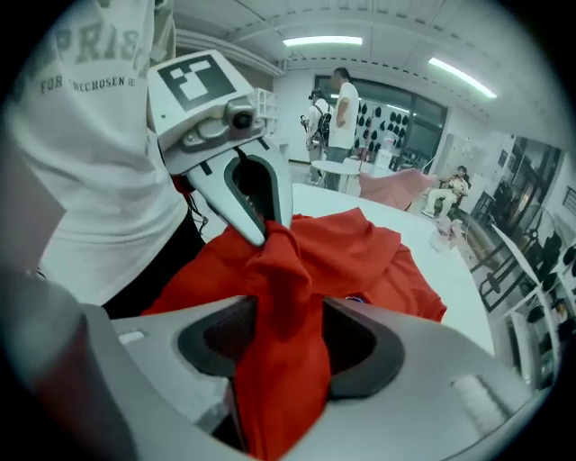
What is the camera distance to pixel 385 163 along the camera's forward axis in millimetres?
2683

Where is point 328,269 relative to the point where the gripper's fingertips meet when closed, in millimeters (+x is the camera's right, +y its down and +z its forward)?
(66, 2, 79)

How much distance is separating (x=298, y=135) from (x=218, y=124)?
416.8 cm

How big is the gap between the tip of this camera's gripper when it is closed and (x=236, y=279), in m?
0.096

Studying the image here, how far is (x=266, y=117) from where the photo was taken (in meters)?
2.913

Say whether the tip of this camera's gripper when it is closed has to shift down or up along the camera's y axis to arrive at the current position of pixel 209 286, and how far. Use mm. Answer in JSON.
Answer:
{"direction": "down", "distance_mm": 24}

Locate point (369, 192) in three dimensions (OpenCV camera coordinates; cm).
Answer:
(94.4, -45.1, 140.6)

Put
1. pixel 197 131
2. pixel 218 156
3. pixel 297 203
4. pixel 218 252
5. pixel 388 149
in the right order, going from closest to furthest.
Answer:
1. pixel 197 131
2. pixel 218 156
3. pixel 218 252
4. pixel 297 203
5. pixel 388 149

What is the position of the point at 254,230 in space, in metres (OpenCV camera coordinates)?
(-0.029, 0.000, 0.117)

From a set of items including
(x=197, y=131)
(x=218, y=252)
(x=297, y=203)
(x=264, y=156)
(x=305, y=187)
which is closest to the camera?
(x=197, y=131)

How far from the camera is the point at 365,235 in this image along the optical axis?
0.237m

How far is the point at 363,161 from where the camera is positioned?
3.253 meters

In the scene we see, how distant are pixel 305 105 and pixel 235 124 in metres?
4.283

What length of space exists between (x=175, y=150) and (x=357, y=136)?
173.09 inches

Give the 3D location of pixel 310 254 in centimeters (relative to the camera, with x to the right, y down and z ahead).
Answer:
(3.4, 3.4, 19.8)

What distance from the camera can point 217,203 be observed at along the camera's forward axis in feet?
0.351

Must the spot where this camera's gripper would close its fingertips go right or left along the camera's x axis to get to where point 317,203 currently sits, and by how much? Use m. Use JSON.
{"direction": "right", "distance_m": 0.094}

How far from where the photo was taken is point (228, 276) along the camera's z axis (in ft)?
0.588

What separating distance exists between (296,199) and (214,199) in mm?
317

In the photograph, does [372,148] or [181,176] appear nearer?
[181,176]

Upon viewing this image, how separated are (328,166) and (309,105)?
3087 millimetres

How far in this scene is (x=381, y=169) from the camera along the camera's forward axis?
280.7 centimetres

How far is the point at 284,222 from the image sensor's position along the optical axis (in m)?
0.130

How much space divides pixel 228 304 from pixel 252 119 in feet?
0.493

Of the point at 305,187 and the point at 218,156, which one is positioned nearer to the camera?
the point at 218,156

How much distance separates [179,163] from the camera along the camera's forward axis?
0.090 metres
